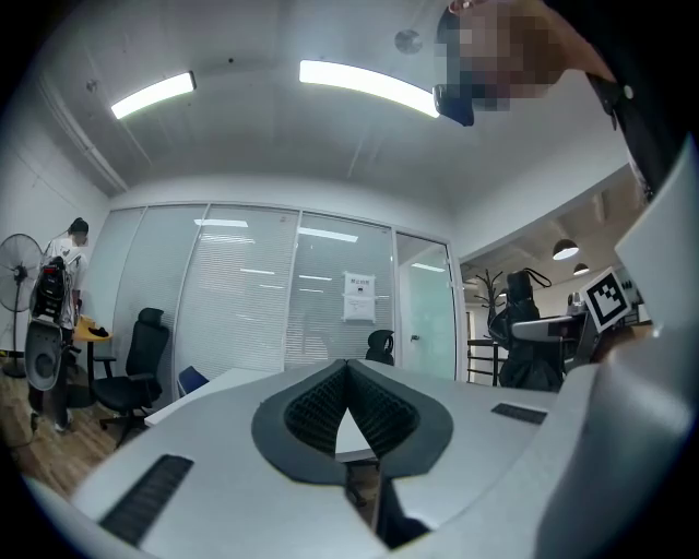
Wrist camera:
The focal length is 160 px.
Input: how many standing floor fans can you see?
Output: Just one.
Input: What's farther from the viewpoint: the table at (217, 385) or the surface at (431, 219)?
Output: The surface at (431, 219) lies farther out.
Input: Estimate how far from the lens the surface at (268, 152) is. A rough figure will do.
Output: 1.7 m, roughly.
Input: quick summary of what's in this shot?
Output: A fisheye gripper view of an office with a glass partition, ceiling lights, office chairs, a person at the left and another leaning in at the top right with a blurred face.
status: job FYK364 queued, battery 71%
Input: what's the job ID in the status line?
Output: The job ID is FYK364.
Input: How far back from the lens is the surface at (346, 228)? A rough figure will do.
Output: The surface at (346, 228) sits about 1.8 m away.
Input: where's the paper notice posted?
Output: It's stuck on the glass partition, to the left of the glass door.
